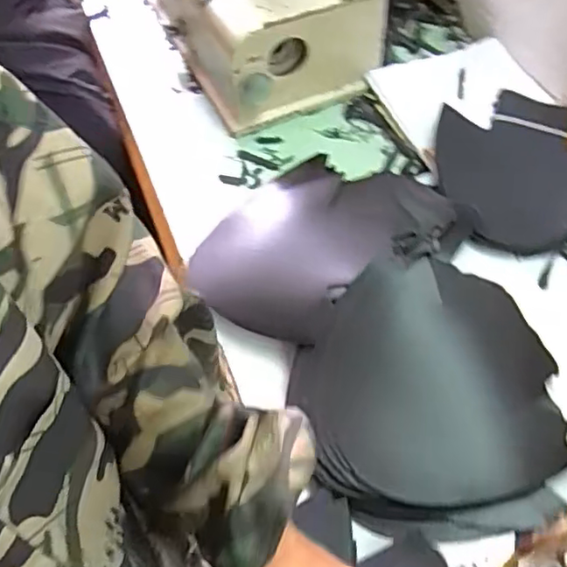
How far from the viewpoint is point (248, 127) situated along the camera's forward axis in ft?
2.55

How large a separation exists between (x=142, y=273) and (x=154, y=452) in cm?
11.3

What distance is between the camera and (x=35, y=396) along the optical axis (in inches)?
11.20

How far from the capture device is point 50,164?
1.007 feet

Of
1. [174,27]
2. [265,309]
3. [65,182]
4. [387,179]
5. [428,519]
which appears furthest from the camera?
[174,27]

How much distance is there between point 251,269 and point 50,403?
1.266ft

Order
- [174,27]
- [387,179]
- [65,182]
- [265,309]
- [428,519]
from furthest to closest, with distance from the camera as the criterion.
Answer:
[174,27] > [387,179] > [265,309] > [428,519] > [65,182]

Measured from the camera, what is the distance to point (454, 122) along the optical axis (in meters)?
0.73

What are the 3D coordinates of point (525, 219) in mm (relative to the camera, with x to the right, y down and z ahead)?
(274, -73, 672)

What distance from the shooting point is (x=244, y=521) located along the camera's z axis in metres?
0.36

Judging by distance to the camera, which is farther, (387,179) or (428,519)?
(387,179)

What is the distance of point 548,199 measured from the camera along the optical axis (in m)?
0.68

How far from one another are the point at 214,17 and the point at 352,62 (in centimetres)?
18.8

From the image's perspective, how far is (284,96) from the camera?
2.571ft

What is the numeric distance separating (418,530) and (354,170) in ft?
1.32

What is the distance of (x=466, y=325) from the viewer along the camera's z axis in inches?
23.56

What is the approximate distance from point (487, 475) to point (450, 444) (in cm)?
3.9

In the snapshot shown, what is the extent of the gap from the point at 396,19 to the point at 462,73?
0.551ft

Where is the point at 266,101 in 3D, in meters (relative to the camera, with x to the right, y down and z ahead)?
(-0.021, -0.230, 0.751)

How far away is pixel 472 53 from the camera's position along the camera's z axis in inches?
33.29

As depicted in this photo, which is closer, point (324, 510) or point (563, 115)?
point (324, 510)

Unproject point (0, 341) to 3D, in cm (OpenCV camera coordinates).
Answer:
(-12.1, 2.4, 26.6)
